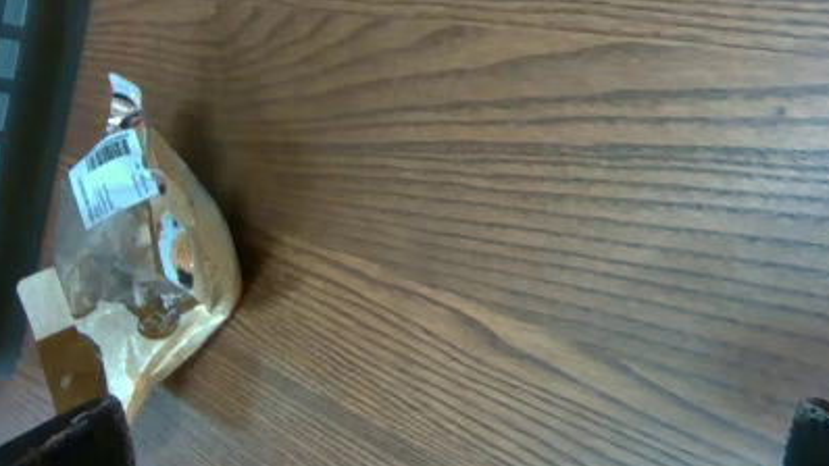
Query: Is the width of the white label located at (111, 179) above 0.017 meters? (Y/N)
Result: Y
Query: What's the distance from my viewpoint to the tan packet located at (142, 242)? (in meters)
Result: about 0.346 meters
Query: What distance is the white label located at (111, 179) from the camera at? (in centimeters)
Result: about 34.8 centimeters
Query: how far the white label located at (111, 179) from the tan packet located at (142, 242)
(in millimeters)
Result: about 36 millimeters
